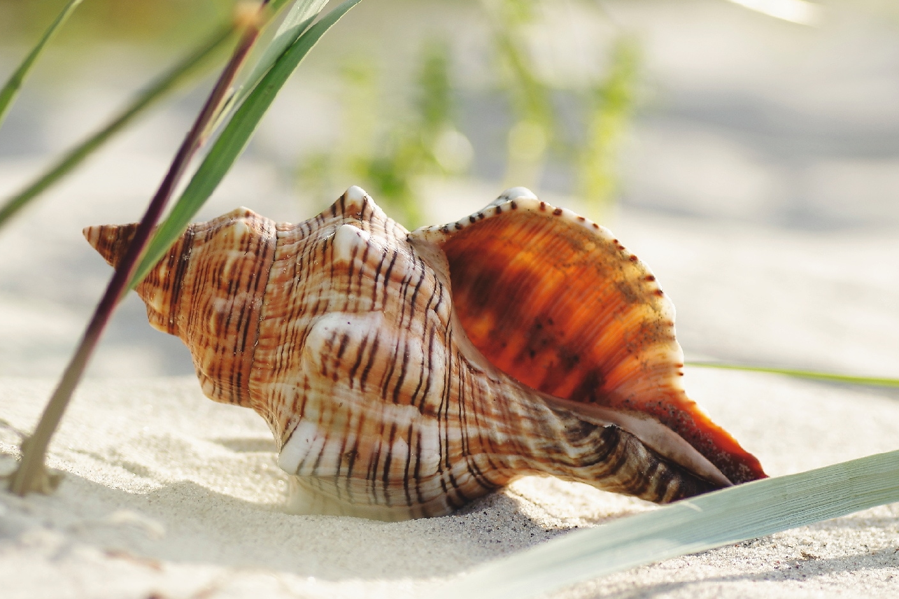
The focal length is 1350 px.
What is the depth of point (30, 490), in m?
0.174
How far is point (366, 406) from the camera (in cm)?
19.6
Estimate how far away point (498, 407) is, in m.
0.203
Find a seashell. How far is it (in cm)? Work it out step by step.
Pixel: (440, 354)
Opposite edges: (83, 232), (756, 461)
Apparent size = √((756 − 83)² + (461 − 232)²) = 711 px
Actual size ≈ 11.0 cm
Depth = focal length × actual size ÷ apparent size = 1350 × 11.0 ÷ 711 = 20.9 cm
